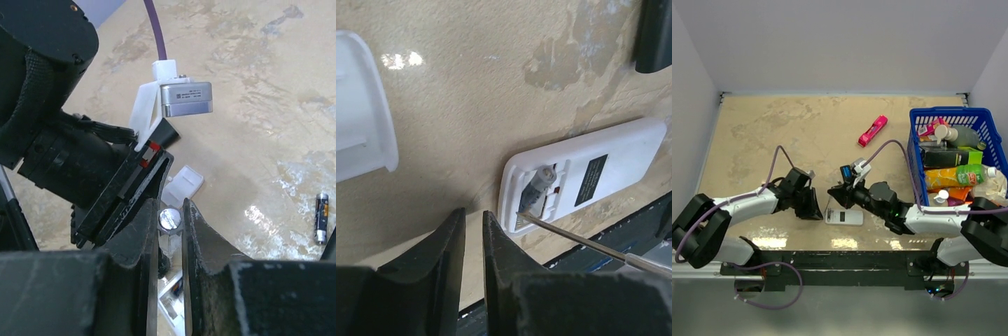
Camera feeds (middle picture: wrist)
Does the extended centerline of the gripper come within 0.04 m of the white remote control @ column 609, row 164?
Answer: No.
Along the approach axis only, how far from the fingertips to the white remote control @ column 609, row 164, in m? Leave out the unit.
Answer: 0.036
